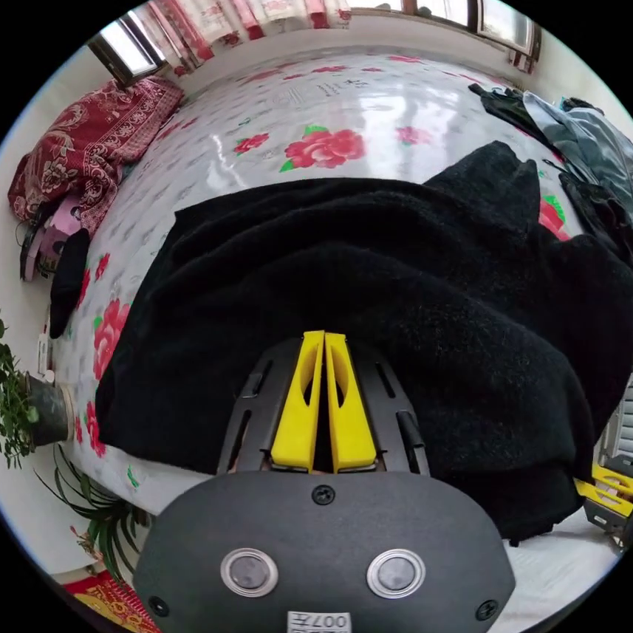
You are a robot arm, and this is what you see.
spatial distance the surface at column 228, row 319 to the surface at column 469, row 389 (cm) = 18.9
the surface at column 209, row 433 or the surface at column 473, row 313 in front = surface at column 473, row 313
range the surface at column 359, row 206 to the surface at column 338, row 208 (cm) = 1.7
estimated depth of the surface at column 469, row 389 (cm) = 8.3
